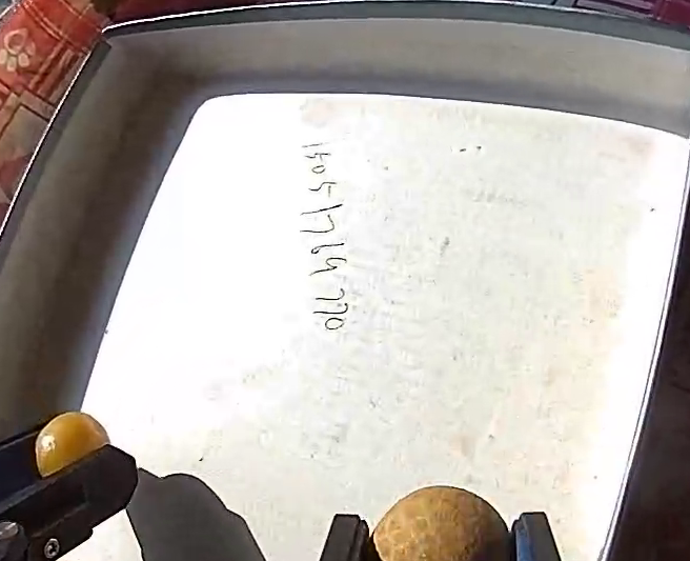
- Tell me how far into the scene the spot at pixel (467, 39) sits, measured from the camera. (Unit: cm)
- ~17.3cm
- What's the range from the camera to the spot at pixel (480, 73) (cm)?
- ~18.3cm
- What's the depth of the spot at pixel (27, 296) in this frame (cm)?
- ~21.4cm
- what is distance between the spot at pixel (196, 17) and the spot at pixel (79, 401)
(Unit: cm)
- ~13.6cm
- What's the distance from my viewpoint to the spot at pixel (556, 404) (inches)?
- ~5.8in
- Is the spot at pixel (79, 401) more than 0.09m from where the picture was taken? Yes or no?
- yes
